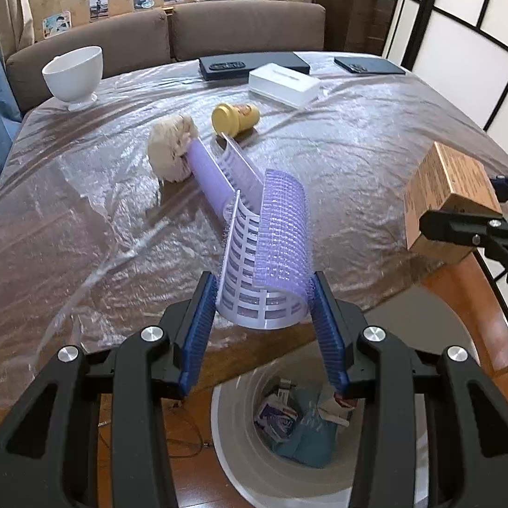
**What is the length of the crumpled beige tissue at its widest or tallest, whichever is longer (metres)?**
I make the crumpled beige tissue about 0.054 m.

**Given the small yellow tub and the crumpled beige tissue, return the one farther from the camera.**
It would be the small yellow tub.

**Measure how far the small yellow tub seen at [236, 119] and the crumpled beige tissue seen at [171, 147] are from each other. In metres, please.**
Best guess: 0.080 m.

